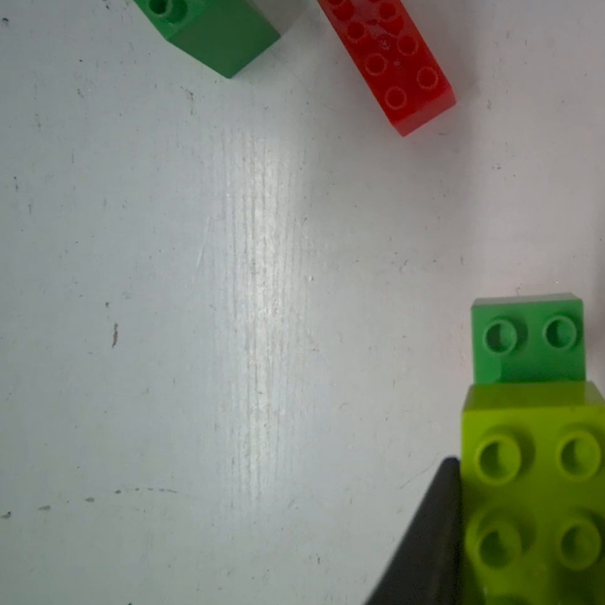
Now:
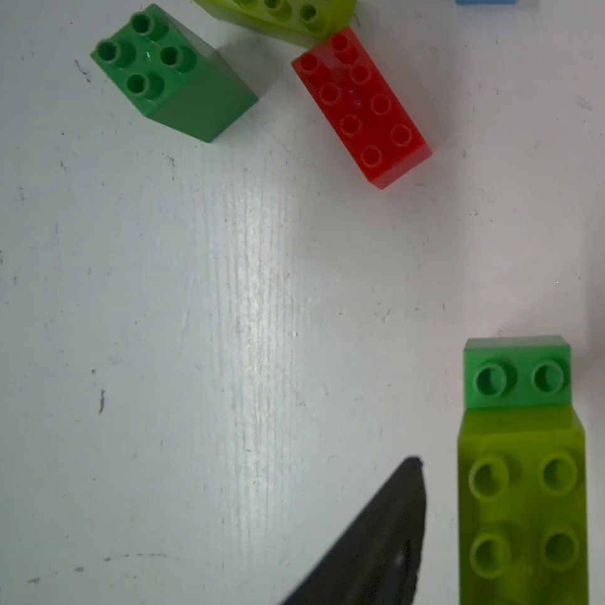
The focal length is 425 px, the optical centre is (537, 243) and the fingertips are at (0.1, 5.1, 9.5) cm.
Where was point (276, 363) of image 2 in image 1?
[290, 307]
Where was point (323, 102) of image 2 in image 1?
[348, 39]
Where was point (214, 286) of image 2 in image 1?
[230, 225]
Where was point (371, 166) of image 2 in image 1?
[395, 108]
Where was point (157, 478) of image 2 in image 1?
[168, 415]
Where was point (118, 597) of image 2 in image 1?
[128, 530]
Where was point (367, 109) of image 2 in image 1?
[393, 49]
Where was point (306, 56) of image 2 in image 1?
out of view
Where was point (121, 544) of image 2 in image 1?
[132, 477]
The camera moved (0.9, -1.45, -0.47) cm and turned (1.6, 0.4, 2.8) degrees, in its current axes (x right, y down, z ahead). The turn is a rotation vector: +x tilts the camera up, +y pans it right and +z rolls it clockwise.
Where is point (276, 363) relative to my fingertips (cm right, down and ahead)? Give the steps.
In image 1: (290, 307)
Lens distortion: small, but non-square pixels can throw off triangulation
Depth by eye ~ 20.7 cm
Right of the camera ~ -12.8 cm
Down from the camera ~ 5.5 cm
From the fingertips = (right, down, depth) - fingertips = (-12.8, 5.5, 20.7) - (0.1, 5.1, 9.5) = (-12.9, 0.4, 11.2) cm
Would closing now pinch that exact spot? no
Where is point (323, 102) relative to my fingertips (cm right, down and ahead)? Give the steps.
In image 1: (348, 39)
Lens distortion: small, but non-square pixels can throw off triangulation
Depth by eye ~ 19.2 cm
Right of the camera ~ -9.7 cm
Down from the camera ~ -6.0 cm
From the fingertips = (right, down, depth) - fingertips = (-9.7, -6.0, 19.2) - (0.1, 5.1, 9.5) = (-9.8, -11.1, 9.7) cm
Would closing now pinch that exact spot? no
